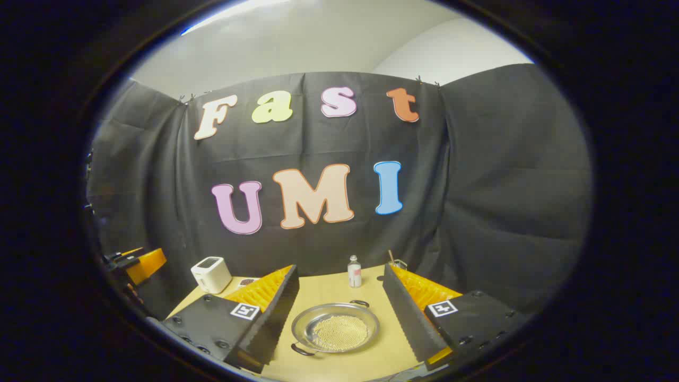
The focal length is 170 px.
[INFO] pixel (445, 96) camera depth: 0.913 m
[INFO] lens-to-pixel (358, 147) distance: 0.860 m
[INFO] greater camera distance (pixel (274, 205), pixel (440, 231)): pixel (440, 231)
